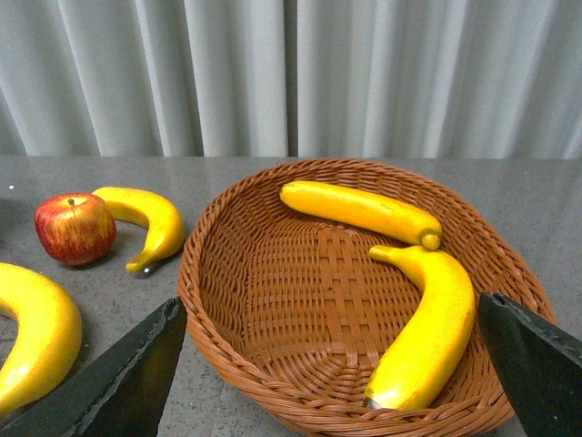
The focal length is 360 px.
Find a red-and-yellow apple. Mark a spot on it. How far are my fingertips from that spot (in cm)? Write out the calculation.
Where the fingertips would meet: pixel (319, 304), depth: about 10.0 cm
Red-and-yellow apple: pixel (74, 222), depth: about 34.3 cm
Forward = object depth - fingertip depth = 34.3 - 10.0 = 24.3 cm
Right of the fingertips: about -21.5 cm
Down from the fingertips: about -2.3 cm
Distance = sqrt(forward^2 + right^2 + down^2) = sqrt(24.3^2 + (-21.5)^2 + (-2.3)^2) = 32.5 cm
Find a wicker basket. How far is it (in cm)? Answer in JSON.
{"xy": [296, 316], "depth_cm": 29.7}
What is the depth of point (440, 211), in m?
0.367
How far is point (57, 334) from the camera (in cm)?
24.9
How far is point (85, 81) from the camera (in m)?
0.604
